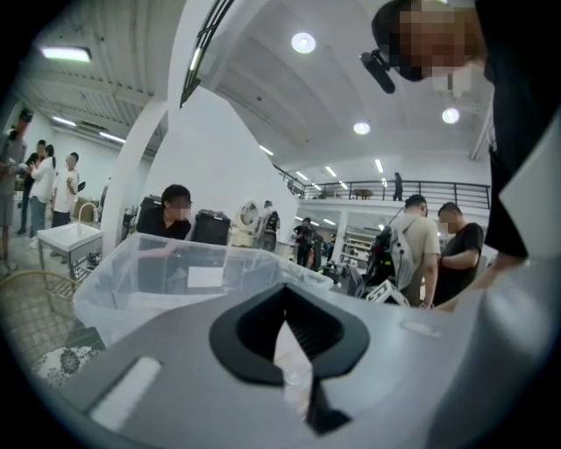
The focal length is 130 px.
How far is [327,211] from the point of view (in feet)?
18.227

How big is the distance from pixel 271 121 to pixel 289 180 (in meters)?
3.003

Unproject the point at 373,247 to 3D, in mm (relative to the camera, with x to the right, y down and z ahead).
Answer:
(657, 211, 826)

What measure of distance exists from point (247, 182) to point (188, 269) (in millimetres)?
2926

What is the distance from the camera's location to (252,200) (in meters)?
3.271

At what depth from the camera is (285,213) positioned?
4.146 metres

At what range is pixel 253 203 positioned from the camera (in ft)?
10.687

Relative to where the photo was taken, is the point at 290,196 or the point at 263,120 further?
the point at 263,120

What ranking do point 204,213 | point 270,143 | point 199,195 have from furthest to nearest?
point 270,143 → point 199,195 → point 204,213

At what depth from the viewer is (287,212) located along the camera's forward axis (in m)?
4.194

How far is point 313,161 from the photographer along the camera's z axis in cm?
678.5

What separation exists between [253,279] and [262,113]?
6780 millimetres

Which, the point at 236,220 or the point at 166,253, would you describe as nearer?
the point at 166,253

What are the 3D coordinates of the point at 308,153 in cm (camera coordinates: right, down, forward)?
(146.6, -353.7, 673.6)

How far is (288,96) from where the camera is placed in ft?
13.315

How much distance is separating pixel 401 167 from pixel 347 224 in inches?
158.13

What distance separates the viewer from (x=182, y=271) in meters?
0.429
